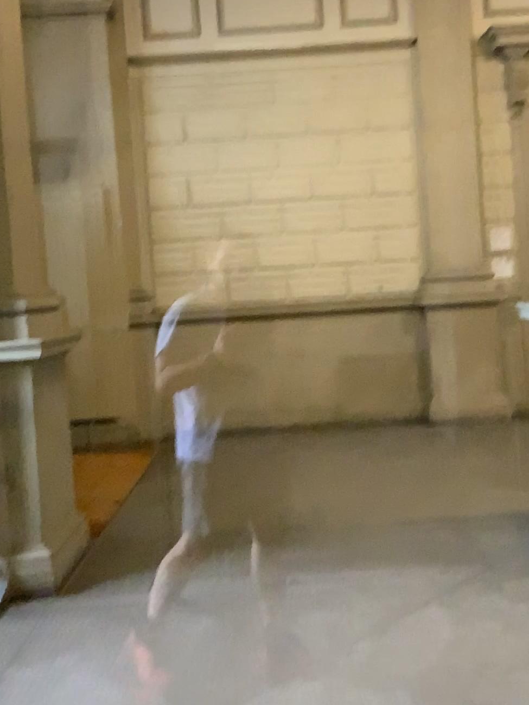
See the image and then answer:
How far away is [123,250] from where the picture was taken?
1.61 meters

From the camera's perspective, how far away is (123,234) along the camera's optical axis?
160 centimetres

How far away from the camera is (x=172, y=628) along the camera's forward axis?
399 centimetres

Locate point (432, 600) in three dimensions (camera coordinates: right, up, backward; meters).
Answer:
(0.77, -1.12, -4.02)

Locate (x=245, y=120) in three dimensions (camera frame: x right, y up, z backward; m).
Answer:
(-0.03, 0.42, -1.54)

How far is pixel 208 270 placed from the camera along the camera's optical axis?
5.20 ft

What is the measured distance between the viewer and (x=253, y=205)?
1.57 meters

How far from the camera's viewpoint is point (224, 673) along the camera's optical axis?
352 cm

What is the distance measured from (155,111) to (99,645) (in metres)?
2.93

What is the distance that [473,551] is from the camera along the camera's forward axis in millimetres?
4547

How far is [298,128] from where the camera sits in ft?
5.08

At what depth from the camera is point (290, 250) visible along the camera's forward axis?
1.59m

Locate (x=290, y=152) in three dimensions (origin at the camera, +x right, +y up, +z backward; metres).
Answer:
(0.05, 0.36, -1.55)
